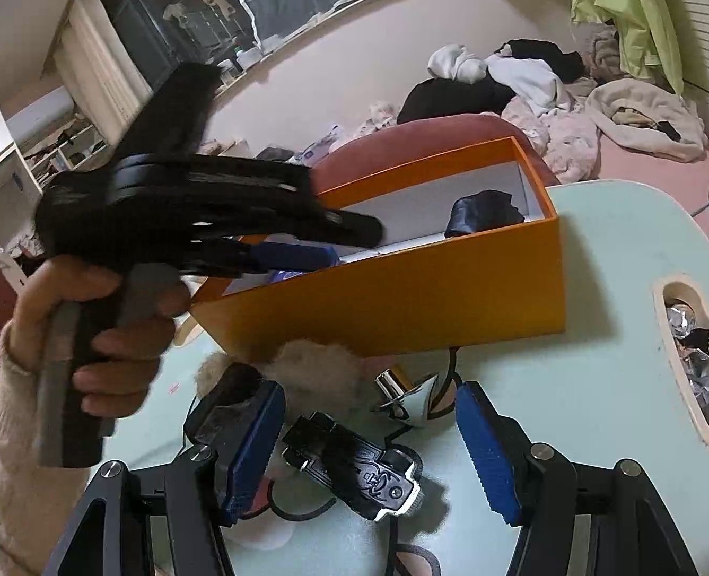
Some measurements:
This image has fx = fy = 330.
**Figure out whether the spot at pixel (x=141, y=206) or the spot at pixel (x=235, y=56) is nearer the camera.**
the spot at pixel (x=141, y=206)

**Checking: how far is the spot at pixel (x=579, y=72) from my camera right now? Roughly is fine.**
about 70 centimetres

**Give me the depth of the spot at pixel (x=290, y=140). Roughly is fine.**
about 151 centimetres

**distance from camera to the spot at pixel (x=531, y=401)? Roughly is fine.**
about 13 centimetres

**i need the depth for the spot at pixel (x=636, y=378)
Roughly is fine.**
about 10 centimetres

**What's the camera depth reading for the spot at pixel (x=176, y=296)? Roughly is fine.**
about 13 centimetres

**What's the distance between the spot at pixel (x=579, y=72) and the spot at pixel (x=290, y=140)? Roughly is fine.**
about 133 centimetres

